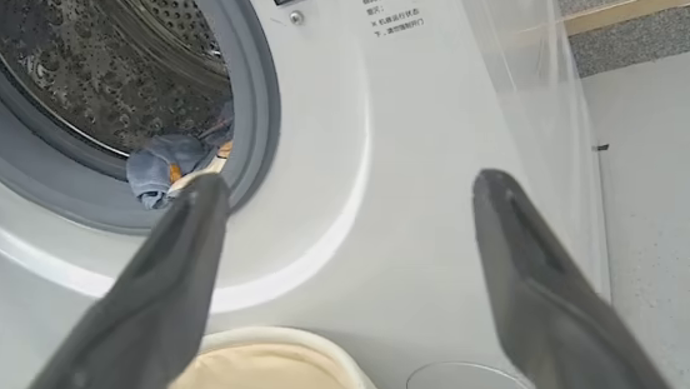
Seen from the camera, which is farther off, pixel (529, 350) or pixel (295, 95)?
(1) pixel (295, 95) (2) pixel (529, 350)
1
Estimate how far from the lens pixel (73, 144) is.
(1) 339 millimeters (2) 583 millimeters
2
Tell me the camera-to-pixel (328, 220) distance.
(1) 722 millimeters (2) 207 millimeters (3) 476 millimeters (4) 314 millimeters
3
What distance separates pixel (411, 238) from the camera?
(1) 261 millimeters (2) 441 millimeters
2
